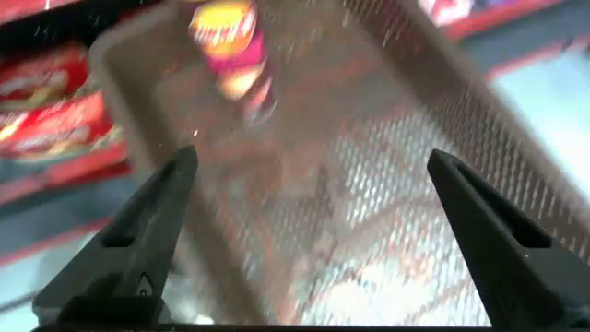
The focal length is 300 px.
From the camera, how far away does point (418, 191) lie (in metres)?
0.380

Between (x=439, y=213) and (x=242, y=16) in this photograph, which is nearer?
(x=242, y=16)

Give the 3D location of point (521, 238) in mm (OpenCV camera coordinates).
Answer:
(65, 20, 85)

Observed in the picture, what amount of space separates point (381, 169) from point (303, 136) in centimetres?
10.7

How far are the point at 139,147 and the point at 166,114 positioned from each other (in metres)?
0.098

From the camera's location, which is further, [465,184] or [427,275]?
[427,275]

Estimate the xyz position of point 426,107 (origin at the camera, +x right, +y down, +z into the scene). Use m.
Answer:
(0.172, -0.078, 0.389)

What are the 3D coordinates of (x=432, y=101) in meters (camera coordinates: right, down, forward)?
(0.176, -0.083, 0.380)

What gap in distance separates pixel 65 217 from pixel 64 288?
1268 mm

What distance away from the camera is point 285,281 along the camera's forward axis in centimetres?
35.7

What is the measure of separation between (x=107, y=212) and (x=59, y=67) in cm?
61.1

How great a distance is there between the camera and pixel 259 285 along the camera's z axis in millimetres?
353

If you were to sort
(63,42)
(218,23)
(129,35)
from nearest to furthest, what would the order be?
(218,23) → (129,35) → (63,42)

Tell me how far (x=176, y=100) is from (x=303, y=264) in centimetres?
26.9

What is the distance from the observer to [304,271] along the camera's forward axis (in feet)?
1.184

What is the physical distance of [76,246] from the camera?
1073 millimetres

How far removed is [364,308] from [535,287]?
31.3 cm

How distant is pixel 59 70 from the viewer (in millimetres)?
613

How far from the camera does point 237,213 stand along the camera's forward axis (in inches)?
14.80

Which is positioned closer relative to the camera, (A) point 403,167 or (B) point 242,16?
(B) point 242,16

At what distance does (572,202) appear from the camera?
12.10 inches

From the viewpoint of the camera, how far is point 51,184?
27.99 inches

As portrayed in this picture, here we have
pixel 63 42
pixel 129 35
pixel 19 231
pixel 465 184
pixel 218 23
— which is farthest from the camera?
pixel 19 231
